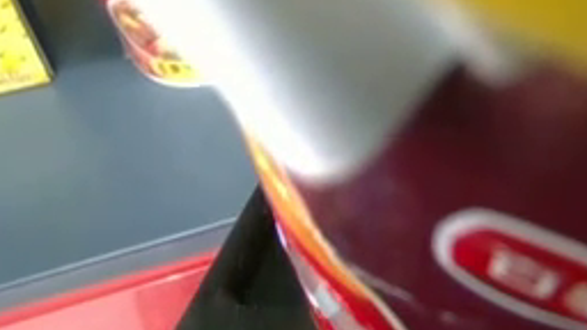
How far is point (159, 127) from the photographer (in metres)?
0.349

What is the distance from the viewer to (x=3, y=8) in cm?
33.8

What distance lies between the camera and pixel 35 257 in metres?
0.310

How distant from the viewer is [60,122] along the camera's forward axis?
0.356 m

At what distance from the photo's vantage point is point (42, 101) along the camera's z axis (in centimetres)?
36.5

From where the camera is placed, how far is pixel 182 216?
0.316m

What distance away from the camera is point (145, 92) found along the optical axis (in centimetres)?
36.4

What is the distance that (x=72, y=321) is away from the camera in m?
0.306

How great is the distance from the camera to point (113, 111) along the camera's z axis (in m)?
0.358
